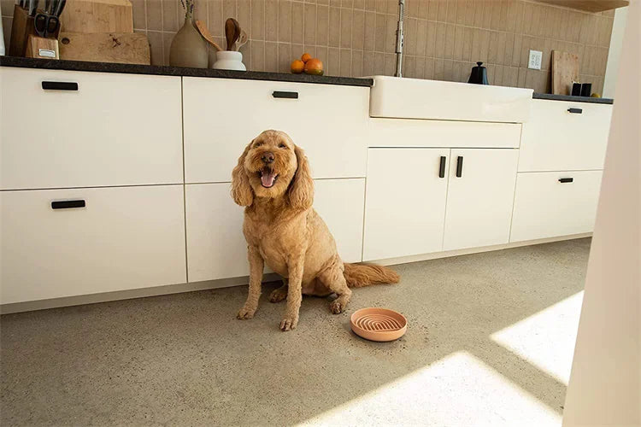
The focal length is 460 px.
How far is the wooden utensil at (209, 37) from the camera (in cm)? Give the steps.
Opposite edges: (196, 20), (218, 51)
True span ≈ 20.4 cm
Span in the image = sqrt((218 - 196)^2 + (51 - 20)^2) = 38 px
Depth = focal length * true span / span in the image = 460 * 20.4 / 38 = 246.9 cm
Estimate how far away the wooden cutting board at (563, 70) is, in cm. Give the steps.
Opposite edges: (565, 51), (563, 95)
True span ≈ 35.7 cm
Span in the image = sqrt((565 - 563)^2 + (95 - 51)^2) = 44 px
Depth = focal length * true span / span in the image = 460 * 35.7 / 44 = 373.2 cm
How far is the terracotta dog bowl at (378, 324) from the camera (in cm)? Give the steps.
Opposite edges: (349, 324), (407, 324)
True span ≈ 23.5 cm
Span in the image = 407 - 349 = 58 px
Depth = focal length * true span / span in the image = 460 * 23.5 / 58 = 186.4 cm
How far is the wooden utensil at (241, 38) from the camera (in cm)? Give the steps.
Opposite edges: (242, 29), (238, 51)
True span ≈ 12.4 cm
Span in the image = sqrt((242 - 238)^2 + (51 - 29)^2) = 22 px
Depth = focal length * true span / span in the image = 460 * 12.4 / 22 = 259.3 cm
